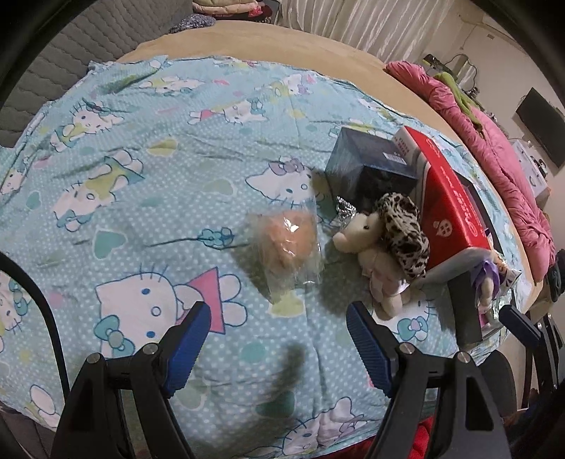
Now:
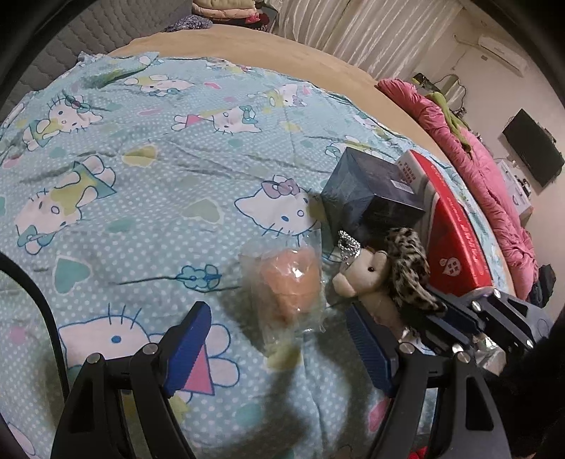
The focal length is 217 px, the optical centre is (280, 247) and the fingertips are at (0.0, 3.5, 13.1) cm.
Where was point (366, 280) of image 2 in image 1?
[361, 237]
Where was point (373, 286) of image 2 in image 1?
[368, 242]
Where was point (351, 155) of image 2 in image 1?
[346, 133]
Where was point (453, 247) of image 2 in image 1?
[445, 211]
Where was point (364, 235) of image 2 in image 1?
[363, 204]
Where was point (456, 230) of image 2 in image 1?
[448, 195]
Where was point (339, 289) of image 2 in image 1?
[339, 245]
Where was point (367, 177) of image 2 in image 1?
[359, 151]
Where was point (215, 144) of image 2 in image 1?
[228, 133]
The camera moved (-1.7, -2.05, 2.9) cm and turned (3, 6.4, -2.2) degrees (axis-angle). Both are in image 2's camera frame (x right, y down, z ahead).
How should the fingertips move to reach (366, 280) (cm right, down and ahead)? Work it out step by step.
Same point in image 1: (361, 237)
Lens distortion: small
Without the rotation = (361, 237) rotated by (-3, -6.4, 2.2) degrees = (334, 251)
Shift in x = 334 − 366 = -32 px
Pixels from centre = 334 − 280 = 54 px
Depth = (focal length × move right − pixels from centre × move ahead) ÷ shift = (217 × (-1.7) − 54 × 2.9) ÷ (-32) = (-368.9 − 156.6) ÷ (-32) = -525.5 ÷ (-32) = 16.4 cm
Right of the camera ≈ 6.9 cm
Down from the camera ≈ 2.7 cm
From the fingertips = (right, down, depth) − fingertips = (6.9, 2.7, 16.4) − (0.0, 3.5, 13.1) = (6.9, -0.8, 3.3) cm
Would the fingertips close on that exact spot? no
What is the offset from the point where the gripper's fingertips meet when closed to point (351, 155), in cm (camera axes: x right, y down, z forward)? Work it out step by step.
Same point in image 1: (346, 133)
Lens distortion: too large to triangulate
Depth ≈ 18.5 cm
Right of the camera ≈ 6.8 cm
Down from the camera ≈ -8.7 cm
From the fingertips = (right, down, depth) − fingertips = (6.8, -8.7, 18.5) − (0.0, 3.5, 13.1) = (6.8, -12.2, 5.4) cm
Would the fingertips close on that exact spot? no
